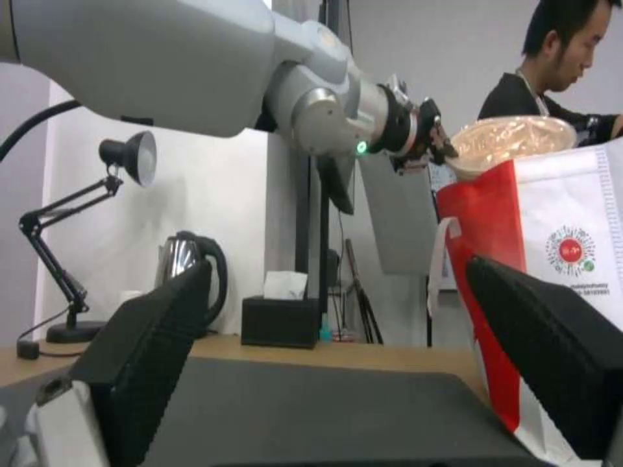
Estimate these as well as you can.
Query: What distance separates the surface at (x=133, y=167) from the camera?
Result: 33.2 inches
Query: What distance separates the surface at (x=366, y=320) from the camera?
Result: 115.2 inches
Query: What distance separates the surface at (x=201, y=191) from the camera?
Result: 40.4 inches
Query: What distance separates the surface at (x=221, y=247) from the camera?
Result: 39.6 inches
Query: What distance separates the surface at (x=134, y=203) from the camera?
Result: 42.1 inches
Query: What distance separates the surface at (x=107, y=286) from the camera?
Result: 42.3 inches
